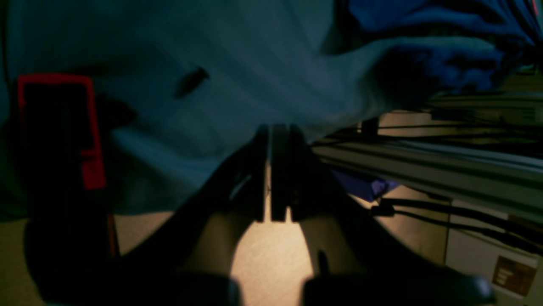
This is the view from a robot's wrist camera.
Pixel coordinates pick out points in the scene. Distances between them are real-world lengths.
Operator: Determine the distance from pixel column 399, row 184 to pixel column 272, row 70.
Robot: About 34.3 cm.
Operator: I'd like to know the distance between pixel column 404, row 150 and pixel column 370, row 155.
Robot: Roughly 5.9 cm in a straight line.
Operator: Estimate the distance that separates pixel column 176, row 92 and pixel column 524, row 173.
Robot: They're about 36.0 cm apart.
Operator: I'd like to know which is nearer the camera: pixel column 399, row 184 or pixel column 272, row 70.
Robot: I'd say pixel column 272, row 70.
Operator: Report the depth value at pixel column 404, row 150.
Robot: 35.8 cm from the camera.
